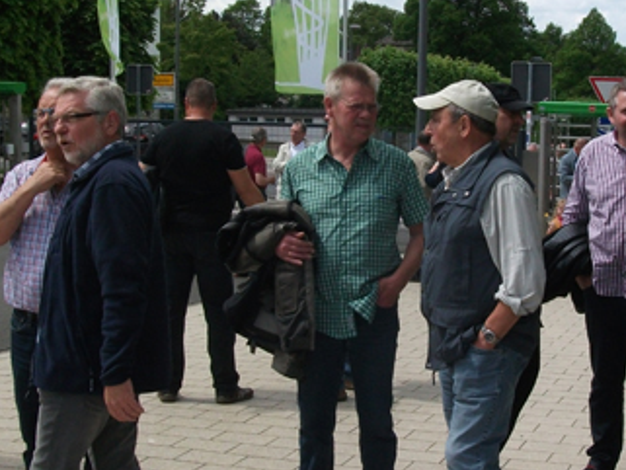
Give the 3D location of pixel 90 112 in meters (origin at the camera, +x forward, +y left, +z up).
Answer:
(4.07, 0.77, 0.43)

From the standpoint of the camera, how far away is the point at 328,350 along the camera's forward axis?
4737mm

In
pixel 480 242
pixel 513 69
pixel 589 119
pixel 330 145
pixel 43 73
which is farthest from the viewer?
pixel 43 73

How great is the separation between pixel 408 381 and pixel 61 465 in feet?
16.0

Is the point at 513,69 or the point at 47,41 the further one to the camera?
the point at 47,41

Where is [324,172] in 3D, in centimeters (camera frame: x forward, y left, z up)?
(479, -5, 26)

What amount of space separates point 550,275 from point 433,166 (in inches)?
120

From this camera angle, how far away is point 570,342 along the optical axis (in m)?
10.5

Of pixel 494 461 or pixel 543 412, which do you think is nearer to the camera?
pixel 494 461

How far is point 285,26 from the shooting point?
1446 cm

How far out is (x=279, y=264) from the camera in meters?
4.70

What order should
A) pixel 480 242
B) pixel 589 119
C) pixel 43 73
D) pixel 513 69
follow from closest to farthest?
pixel 480 242 → pixel 513 69 → pixel 589 119 → pixel 43 73

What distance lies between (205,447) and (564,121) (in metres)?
13.3

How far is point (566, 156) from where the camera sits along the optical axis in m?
15.6

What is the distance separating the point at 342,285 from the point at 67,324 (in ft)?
4.03

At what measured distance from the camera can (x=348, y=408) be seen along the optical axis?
752 centimetres

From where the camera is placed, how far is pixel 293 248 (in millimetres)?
4618

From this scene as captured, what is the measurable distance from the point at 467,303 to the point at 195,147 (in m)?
3.59

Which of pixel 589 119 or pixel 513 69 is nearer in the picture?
pixel 513 69

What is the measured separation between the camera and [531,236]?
12.9ft

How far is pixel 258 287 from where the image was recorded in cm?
480

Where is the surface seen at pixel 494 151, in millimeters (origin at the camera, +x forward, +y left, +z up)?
(4141, -659, 305)

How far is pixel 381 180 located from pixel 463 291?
838mm
